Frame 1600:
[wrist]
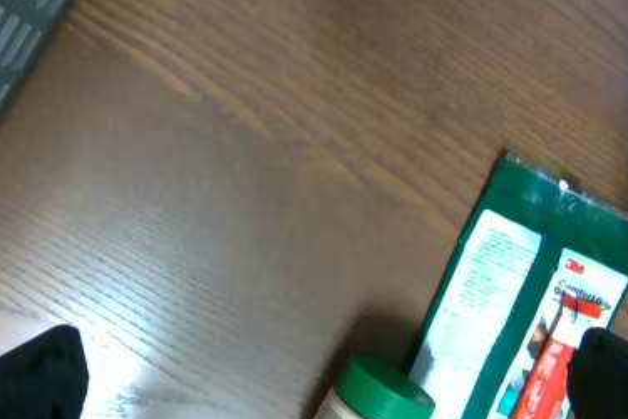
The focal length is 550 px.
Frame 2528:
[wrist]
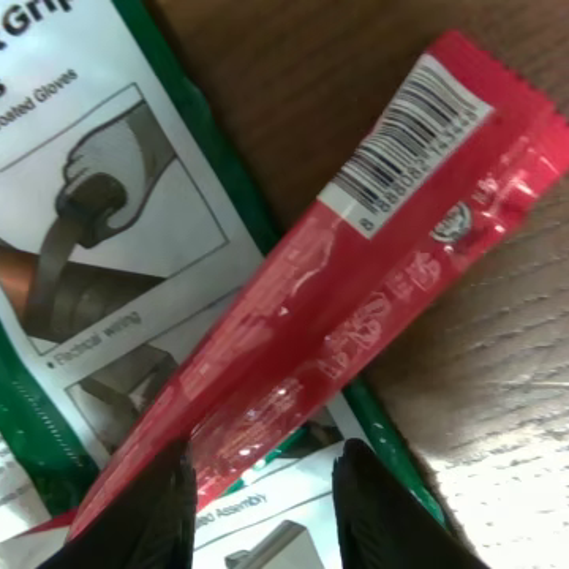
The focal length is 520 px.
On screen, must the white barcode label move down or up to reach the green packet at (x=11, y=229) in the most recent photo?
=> down
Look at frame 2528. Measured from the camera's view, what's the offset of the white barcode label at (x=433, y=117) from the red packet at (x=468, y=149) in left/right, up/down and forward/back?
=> left 0.2 inches; up 0.2 inches; forward 0.0 inches
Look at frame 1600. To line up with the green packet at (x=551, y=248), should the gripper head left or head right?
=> right
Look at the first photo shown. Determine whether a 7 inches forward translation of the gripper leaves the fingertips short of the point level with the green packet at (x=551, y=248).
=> yes
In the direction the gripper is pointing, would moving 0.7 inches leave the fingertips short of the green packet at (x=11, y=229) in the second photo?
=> yes
